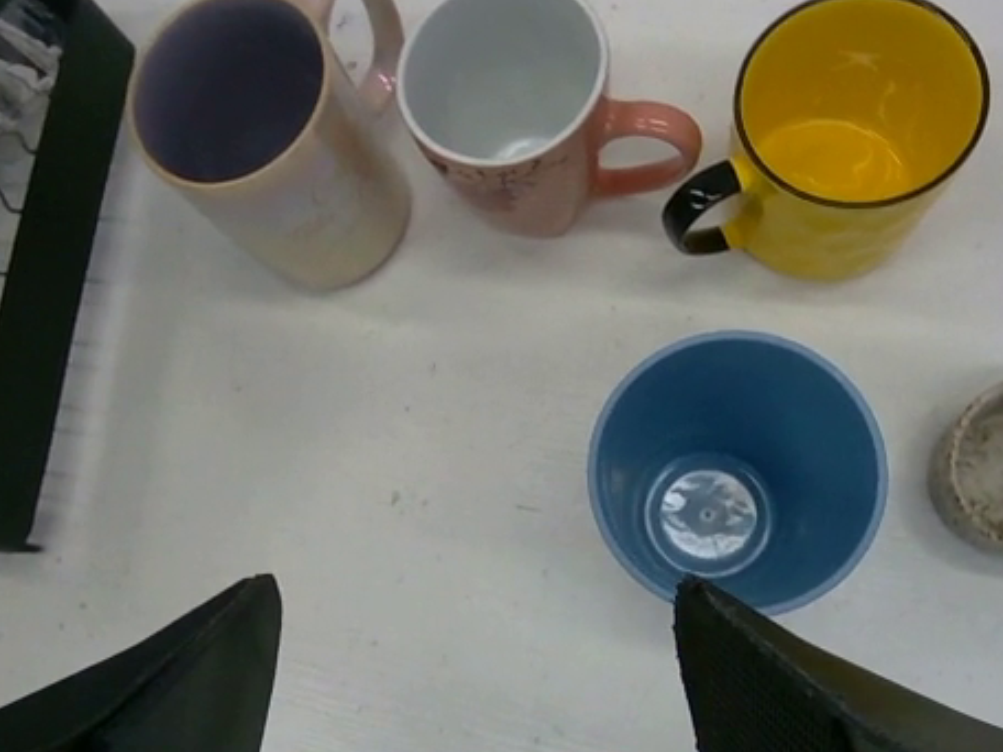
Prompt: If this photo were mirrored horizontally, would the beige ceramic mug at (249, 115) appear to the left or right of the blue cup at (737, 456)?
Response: Right

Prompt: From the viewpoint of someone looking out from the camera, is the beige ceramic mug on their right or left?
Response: Left

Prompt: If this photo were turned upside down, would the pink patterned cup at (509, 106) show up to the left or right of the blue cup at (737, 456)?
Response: Right

